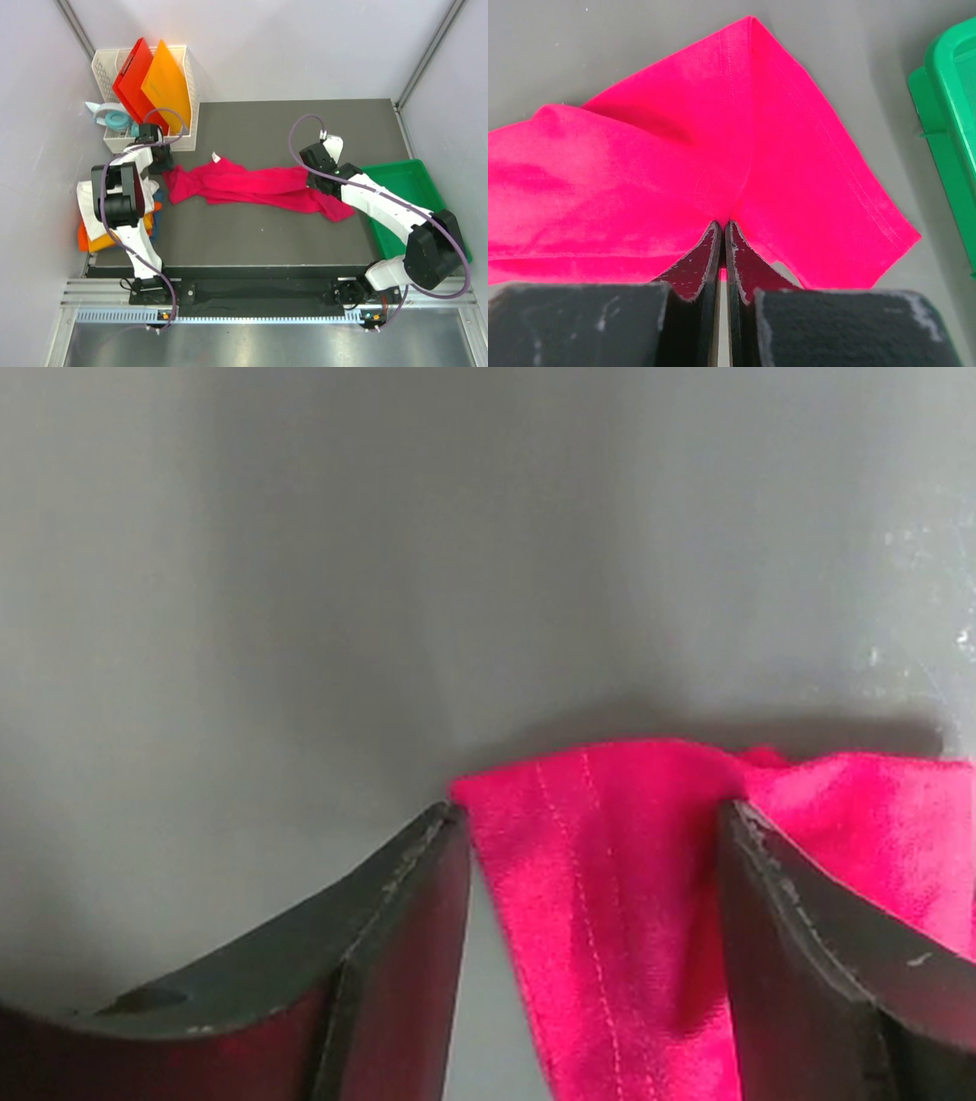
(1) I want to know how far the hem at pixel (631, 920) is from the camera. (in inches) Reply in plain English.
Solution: It's roughly 5.8 in from the lens.
